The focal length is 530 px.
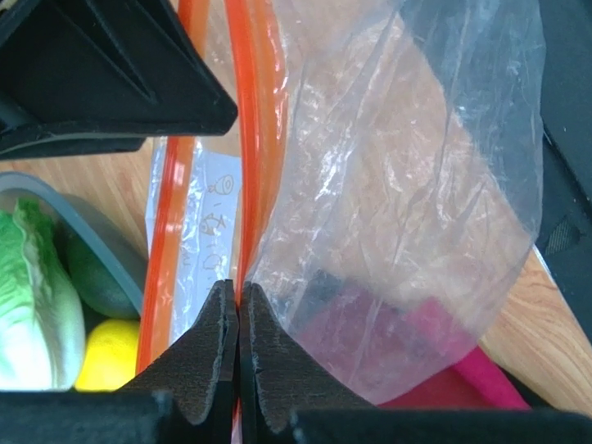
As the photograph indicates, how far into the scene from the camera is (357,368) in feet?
1.206

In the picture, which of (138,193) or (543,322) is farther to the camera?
(138,193)

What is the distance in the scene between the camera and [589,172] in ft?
1.120

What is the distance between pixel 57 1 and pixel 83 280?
32.4 centimetres

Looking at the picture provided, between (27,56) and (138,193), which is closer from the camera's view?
(27,56)

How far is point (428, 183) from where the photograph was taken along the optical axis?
0.374m

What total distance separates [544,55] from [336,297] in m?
0.202

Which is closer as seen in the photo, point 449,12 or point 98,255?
point 449,12

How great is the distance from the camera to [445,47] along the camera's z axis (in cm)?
36.0

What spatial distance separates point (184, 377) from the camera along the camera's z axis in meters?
0.082

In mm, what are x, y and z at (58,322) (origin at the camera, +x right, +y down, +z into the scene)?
(-187, 79, 400)

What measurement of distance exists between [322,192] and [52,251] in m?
0.229

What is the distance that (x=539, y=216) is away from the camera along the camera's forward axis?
1.172 ft

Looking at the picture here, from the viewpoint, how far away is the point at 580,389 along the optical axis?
0.362m

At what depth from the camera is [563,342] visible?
1.188 ft

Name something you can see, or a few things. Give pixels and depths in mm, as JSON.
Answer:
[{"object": "zip-top bag", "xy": [402, 166], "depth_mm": 379}]

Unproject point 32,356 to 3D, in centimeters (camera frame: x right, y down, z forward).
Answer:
(-19.6, 10.0, 37.4)

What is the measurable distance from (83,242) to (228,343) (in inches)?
14.49
